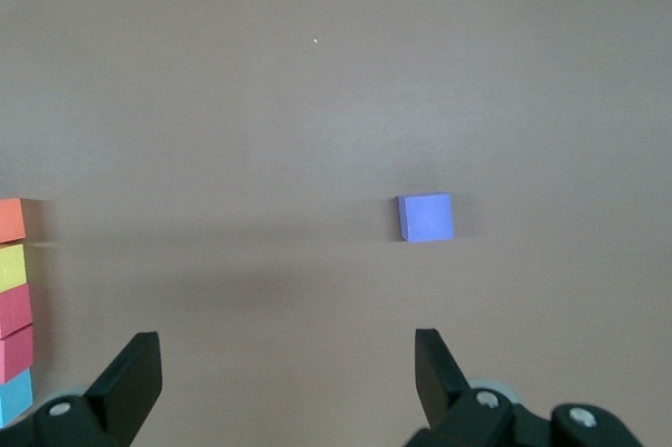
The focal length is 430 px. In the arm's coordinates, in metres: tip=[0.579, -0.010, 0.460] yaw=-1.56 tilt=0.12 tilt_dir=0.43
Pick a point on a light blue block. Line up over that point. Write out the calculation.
Light blue block: at (424, 212)
Spot straight below the gripper: (322, 219)
Gap right in the image ≈ 0.135 m
Gap up in the image ≈ 0.013 m
Image right, in the arm's axes = (cos(yaw), sin(yaw)) = (cos(-1.56), sin(-1.56)) = (0.011, -1.000)
Image up, in the arm's axes = (-sin(yaw), cos(yaw)) = (1.000, 0.011)
Move = gap right × image right + gap up × image up = 0.135 × (0.011, -1.000) + 0.013 × (1.000, 0.011) = (0.014, -0.135) m
Target = tip + move = (0.579, -0.010) + (0.014, -0.135) = (0.593, -0.145) m
Length of the move = √(0.014² + (-0.135)²) = 0.136 m
Lined up to begin with (within 0.02 m)? 0.136 ≥ 0.02, so no
